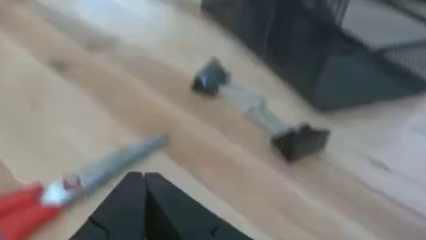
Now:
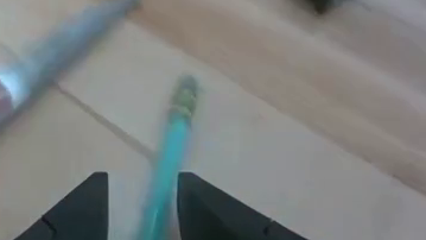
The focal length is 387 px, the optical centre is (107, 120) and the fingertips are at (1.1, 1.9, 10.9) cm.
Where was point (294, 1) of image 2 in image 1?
[272, 152]
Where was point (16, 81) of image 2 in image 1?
[87, 177]
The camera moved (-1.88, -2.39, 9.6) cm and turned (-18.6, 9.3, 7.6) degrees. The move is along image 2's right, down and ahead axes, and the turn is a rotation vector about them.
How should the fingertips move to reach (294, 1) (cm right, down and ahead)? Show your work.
Match in image 1: (272, 152)
Lens distortion: small
Corrected for the turn = (272, 152) rotated by (18.6, -9.3, -7.6) degrees = (200, 8)
Shift in x = 200 - 294 = -94 px
Pixels from centre = 200 - 107 = 93 px
Depth = (focal length * move right - pixels from centre * move ahead) / shift = (387 * (-1.88) - 93 * 9.6) / (-94) = (-727.56 - 892.8) / (-94) = -1620.36 / (-94) = 17.2 cm
Right of the camera = (x - centre x) * depth / focal length = (294 - 107) * 17.2 / 387 = 8.3 cm
Down from the camera = (y - centre y) * depth / focal length = (1 - 120) * 17.2 / 387 = -5.3 cm
From the fingertips = (right, down, depth) - fingertips = (8.3, -5.3, 17.2) - (1.1, 1.9, 10.9) = (7.2, -7.2, 6.3) cm
Would closing now pinch that exact spot? no
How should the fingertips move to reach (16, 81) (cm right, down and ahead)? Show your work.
Match in image 1: (87, 177)
Lens distortion: small
Corrected for the turn = (87, 177) rotated by (18.6, -9.3, -7.6) degrees = (22, 57)
Shift in y = 57 - 81 = -24 px
Pixels from centre = 57 - 120 = -63 px
Depth = (focal length * move down - pixels from centre * move ahead) / shift = (387 * (-2.39) - (-63) * 9.6) / (-24) = (-924.93 - (-604.8)) / (-24) = -320.13 / (-24) = 13.3 cm
Right of the camera = (x - centre x) * depth / focal length = (16 - 107) * 13.3 / 387 = -3.1 cm
Down from the camera = (y - centre y) * depth / focal length = (81 - 120) * 13.3 / 387 = -1.3 cm
From the fingertips = (right, down, depth) - fingertips = (-3.1, -1.3, 13.3) - (1.1, 1.9, 10.9) = (-4.2, -3.2, 2.4) cm
Would closing now pinch that exact spot? no
